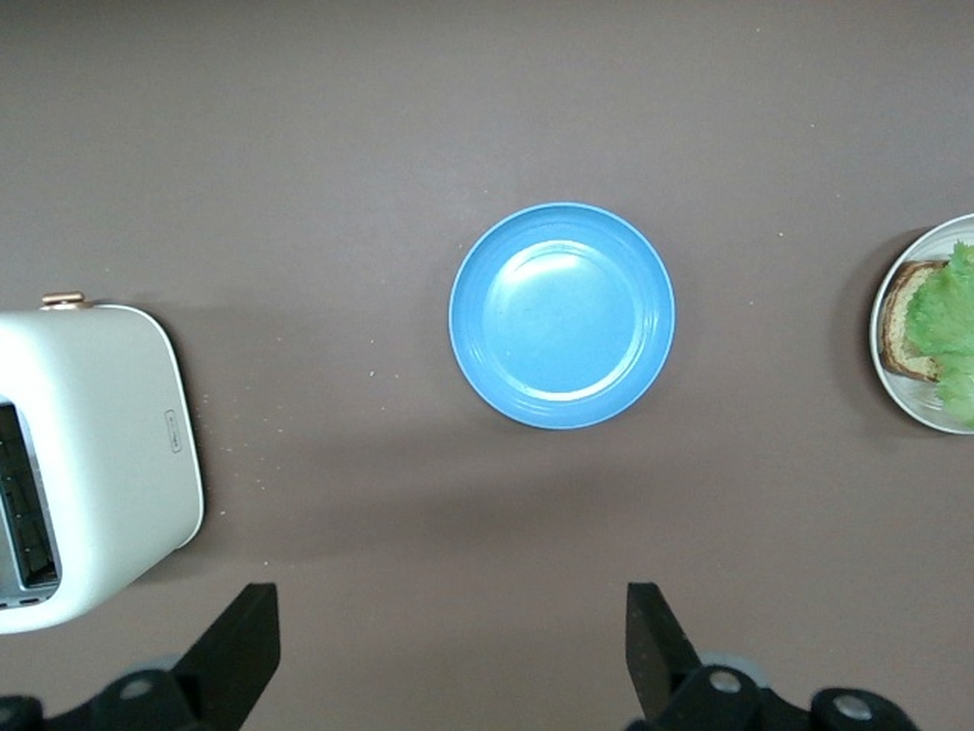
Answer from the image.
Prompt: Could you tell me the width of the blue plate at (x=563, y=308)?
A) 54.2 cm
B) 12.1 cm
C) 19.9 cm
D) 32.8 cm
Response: C

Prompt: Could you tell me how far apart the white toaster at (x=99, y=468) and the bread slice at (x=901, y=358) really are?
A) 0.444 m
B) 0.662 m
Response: B

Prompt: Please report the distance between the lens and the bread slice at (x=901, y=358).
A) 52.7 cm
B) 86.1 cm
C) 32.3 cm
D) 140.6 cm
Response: A

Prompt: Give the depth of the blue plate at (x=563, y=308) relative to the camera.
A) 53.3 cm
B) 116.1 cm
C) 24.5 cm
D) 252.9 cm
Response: A

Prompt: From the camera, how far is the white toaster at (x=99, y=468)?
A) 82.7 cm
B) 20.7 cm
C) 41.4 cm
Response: C

